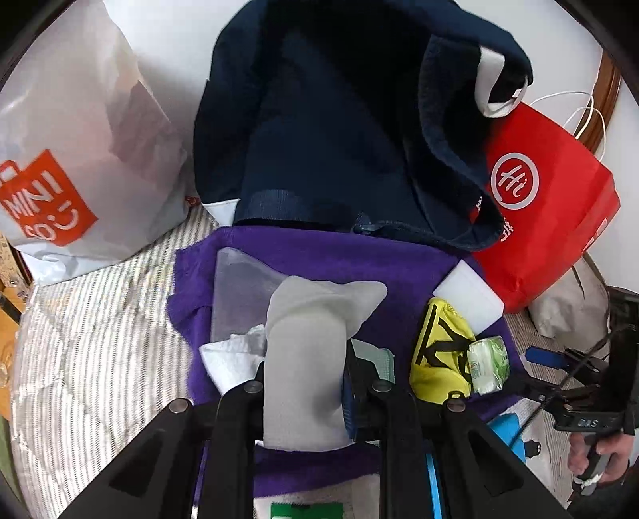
[INFO] nearest pick (the point at <376, 186>, the point at <524, 311>): the point at <376, 186>
[INFO] the point at <360, 184> camera range: 26.9 centimetres
[INFO] farther from lens, the point at <219, 390> or the point at <491, 191>: the point at <491, 191>
[INFO] nearer of the point at <300, 301> and the point at <368, 345>: the point at <300, 301>
